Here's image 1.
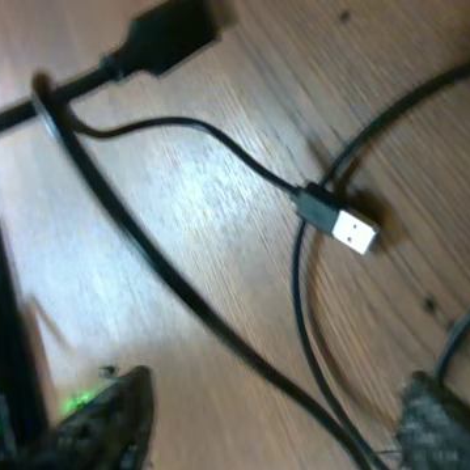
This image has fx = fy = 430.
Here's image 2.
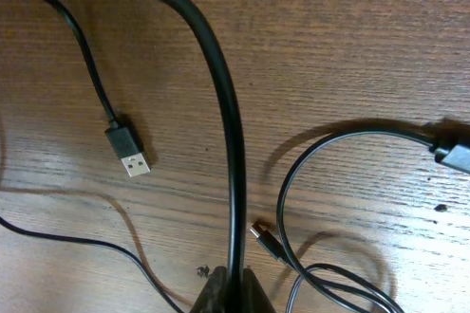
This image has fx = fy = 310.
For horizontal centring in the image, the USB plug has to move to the right.
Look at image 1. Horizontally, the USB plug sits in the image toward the right.
